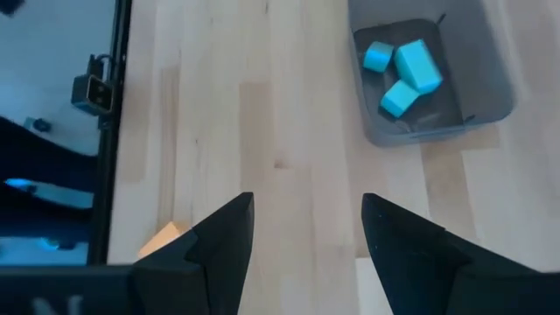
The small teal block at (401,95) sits 348 mm from the camera.
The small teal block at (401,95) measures 38 mm across.
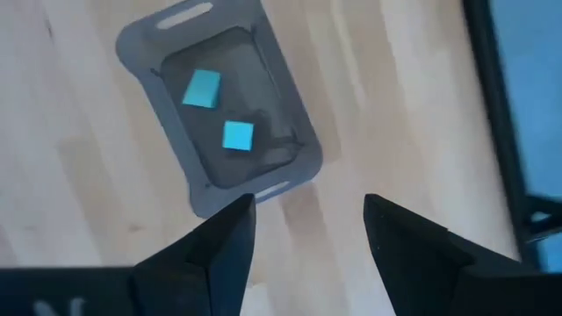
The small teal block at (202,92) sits 314 mm from the camera.
